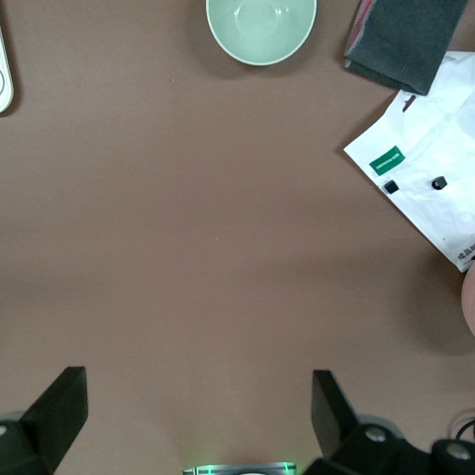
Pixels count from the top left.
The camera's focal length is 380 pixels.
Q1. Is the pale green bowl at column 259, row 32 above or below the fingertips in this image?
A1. above

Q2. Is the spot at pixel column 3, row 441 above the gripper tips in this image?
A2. no

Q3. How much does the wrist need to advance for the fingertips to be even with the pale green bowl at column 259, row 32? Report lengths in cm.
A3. 32.8

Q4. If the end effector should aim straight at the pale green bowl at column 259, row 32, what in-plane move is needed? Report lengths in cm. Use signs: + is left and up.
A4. -5.2, 27.3

